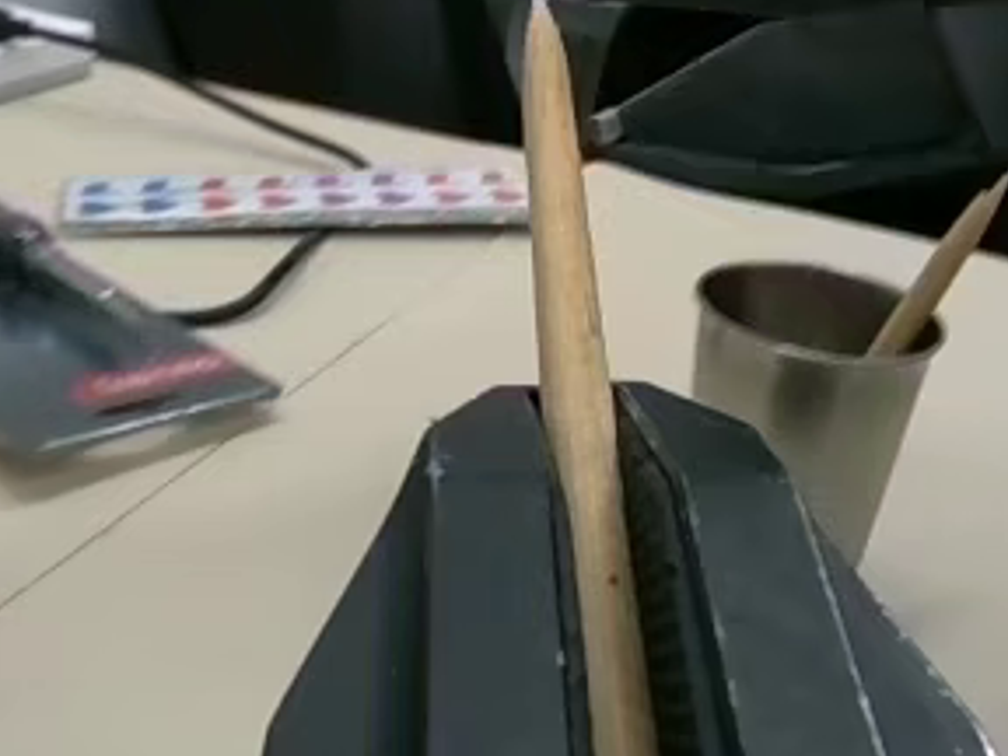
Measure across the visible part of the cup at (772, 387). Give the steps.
True size ≈ 6.1 cm
Edges: (694, 359), (905, 436)
Size in the image = √((905 - 694)² + (436 - 359)²) = 225 px
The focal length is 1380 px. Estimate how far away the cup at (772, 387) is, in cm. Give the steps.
Depth = focal length · true size / size in the image = 1380 · 6.1 / 225 = 37.4 cm
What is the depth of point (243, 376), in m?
0.47
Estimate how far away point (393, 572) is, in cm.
7.4
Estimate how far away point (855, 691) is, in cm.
6.5
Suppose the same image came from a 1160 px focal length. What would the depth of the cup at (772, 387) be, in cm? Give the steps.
Depth = focal length · true size / size in the image = 1160 · 6.1 / 225 = 31.4 cm
